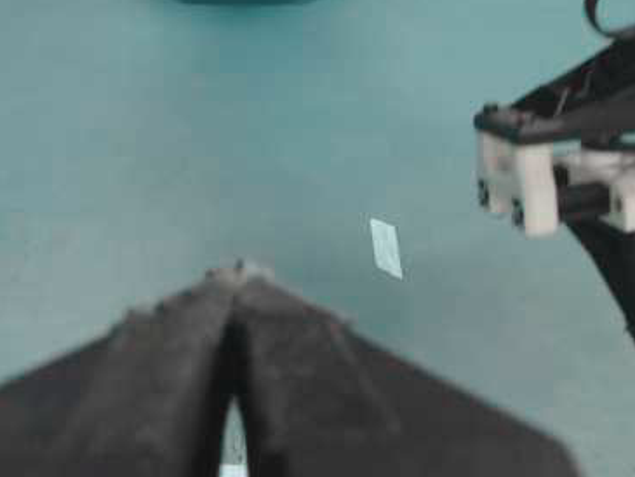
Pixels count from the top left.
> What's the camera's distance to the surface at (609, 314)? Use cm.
The depth is 50.2 cm.
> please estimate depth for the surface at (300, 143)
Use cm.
It's 58.3 cm away.
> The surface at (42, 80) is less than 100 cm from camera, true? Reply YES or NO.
YES
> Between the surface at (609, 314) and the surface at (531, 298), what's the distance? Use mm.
~34 mm
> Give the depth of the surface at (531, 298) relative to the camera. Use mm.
Estimated at 507 mm.
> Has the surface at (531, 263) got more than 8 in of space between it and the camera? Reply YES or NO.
YES
